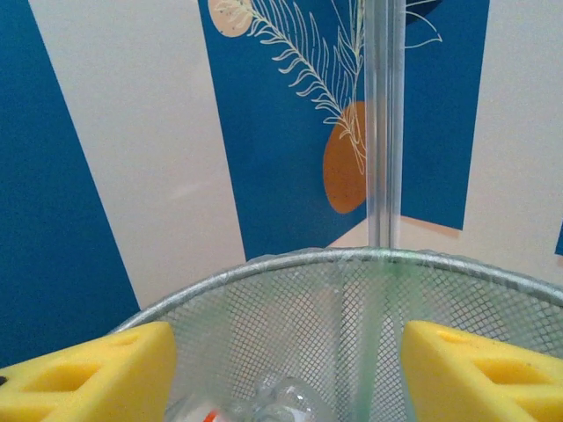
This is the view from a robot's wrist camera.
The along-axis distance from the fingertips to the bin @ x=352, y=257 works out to 4 inches.
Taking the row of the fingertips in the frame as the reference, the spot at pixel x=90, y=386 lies below it.
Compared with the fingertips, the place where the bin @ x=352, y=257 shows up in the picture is higher.
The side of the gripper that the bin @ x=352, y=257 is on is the right.
